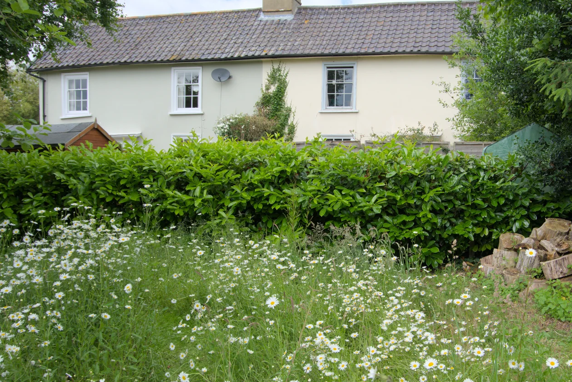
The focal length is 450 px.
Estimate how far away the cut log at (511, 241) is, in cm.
487.5
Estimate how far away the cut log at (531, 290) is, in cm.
429.3
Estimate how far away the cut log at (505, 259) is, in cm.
475.8
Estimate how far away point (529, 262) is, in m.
4.500
